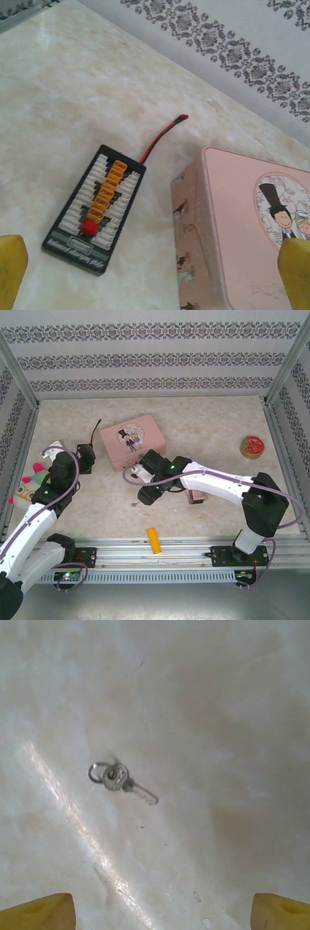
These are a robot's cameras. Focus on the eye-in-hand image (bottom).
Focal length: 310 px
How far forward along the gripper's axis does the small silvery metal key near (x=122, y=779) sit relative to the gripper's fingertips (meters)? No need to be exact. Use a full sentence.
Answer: The forward distance from the fingertips along the gripper's pointing direction to the small silvery metal key near (x=122, y=779) is 0.09 m.
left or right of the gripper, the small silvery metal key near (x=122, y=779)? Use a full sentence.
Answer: From the hand's current position, the small silvery metal key near (x=122, y=779) is to the left.
